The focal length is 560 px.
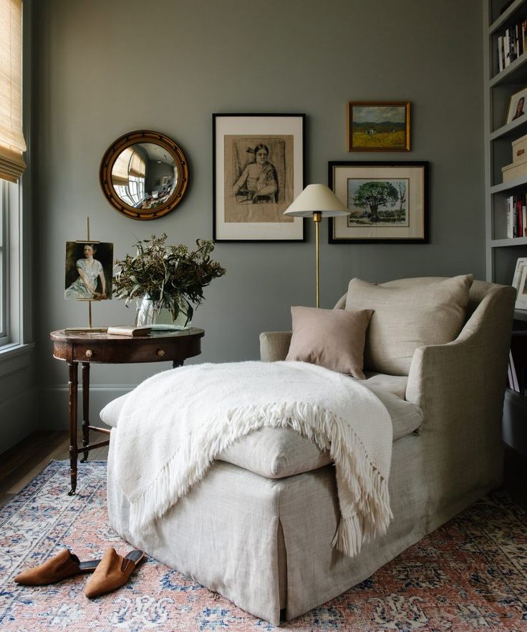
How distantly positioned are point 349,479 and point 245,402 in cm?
37

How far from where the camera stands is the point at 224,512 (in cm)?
160

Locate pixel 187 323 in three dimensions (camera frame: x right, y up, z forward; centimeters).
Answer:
(-37, -4, 273)

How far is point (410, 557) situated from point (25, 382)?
8.05ft

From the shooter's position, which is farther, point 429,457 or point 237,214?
point 237,214

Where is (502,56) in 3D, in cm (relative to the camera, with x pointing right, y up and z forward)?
(141, 153, 331)

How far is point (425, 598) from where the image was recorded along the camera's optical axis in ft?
5.40

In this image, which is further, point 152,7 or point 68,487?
point 152,7

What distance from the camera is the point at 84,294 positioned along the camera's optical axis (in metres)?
2.72

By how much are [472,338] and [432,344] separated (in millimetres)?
188

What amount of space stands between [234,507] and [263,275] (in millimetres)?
2094

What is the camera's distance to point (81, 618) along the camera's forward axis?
1544mm

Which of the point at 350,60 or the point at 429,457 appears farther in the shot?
the point at 350,60

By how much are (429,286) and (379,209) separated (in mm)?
1021

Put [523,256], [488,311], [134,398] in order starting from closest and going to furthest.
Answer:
1. [134,398]
2. [488,311]
3. [523,256]

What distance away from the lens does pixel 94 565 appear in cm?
180

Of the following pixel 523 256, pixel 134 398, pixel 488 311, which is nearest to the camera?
pixel 134 398

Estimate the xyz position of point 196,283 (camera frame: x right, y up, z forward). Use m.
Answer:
(-0.32, 0.15, 2.65)

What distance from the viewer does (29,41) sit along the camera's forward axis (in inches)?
131

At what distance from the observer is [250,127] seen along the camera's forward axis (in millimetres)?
3441

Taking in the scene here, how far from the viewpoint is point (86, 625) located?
4.96 ft

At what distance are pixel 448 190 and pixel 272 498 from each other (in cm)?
264

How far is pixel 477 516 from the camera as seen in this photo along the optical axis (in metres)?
2.22
